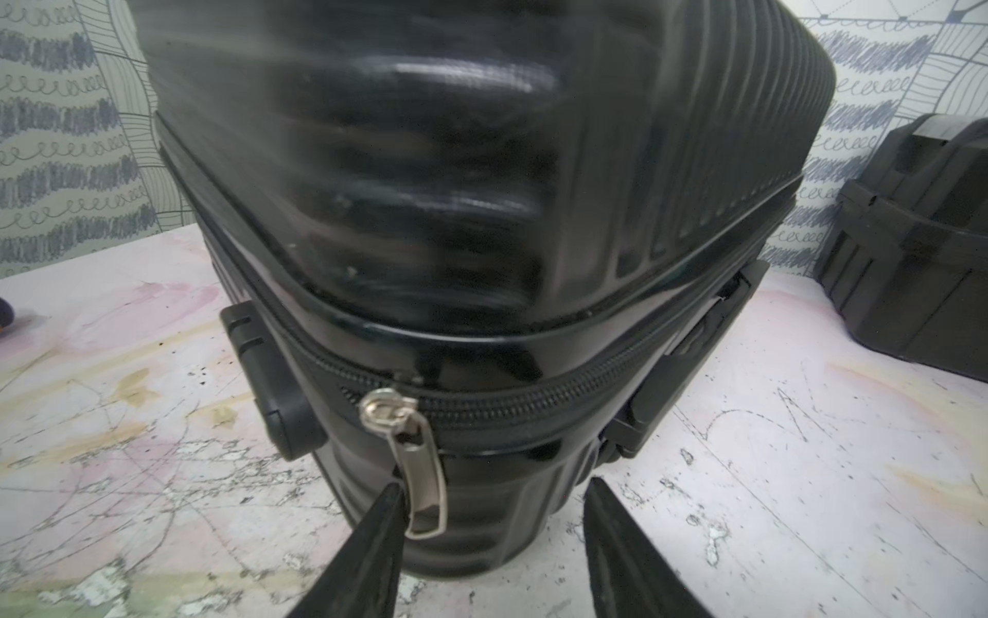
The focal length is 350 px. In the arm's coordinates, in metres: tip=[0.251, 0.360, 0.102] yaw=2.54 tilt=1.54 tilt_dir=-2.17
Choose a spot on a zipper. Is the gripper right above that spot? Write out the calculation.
Zipper: at (427, 490)
Going straight down, the gripper lands at: (491, 500)
Error right in the image ≈ -0.017 m
Error up in the image ≈ -0.004 m
Image right, in the arm's axes = (cos(yaw), sin(yaw)) = (cos(2.54), sin(2.54)) = (-0.824, 0.566)
Image up, in the arm's axes = (-sin(yaw), cos(yaw)) = (-0.566, -0.824)
Move = error right × image right + error up × image up = -0.017 × (-0.824, 0.566) + (-0.004) × (-0.566, -0.824) = (0.016, -0.006) m
Goal = tip + move = (0.251, 0.360) + (0.016, -0.006) = (0.267, 0.354) m
Distance to move = √(0.016² + (-0.006)²) = 0.017 m
Lined up (within 0.02 m)? 0.017 < 0.02, so yes
